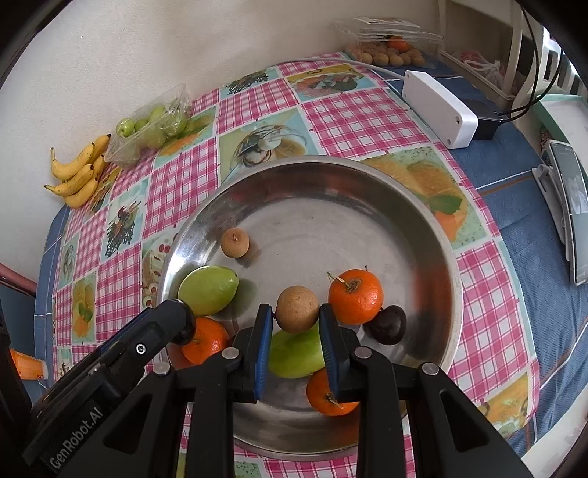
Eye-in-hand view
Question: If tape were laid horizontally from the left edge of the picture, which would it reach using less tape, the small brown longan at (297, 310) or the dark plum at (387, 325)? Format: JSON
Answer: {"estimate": "the small brown longan"}

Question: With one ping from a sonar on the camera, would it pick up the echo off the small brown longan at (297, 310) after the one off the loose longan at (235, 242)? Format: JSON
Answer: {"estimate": "no"}

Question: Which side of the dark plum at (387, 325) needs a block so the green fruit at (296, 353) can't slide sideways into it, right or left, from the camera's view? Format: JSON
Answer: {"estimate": "left"}

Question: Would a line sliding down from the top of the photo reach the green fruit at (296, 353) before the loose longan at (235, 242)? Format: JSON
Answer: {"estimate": "no"}

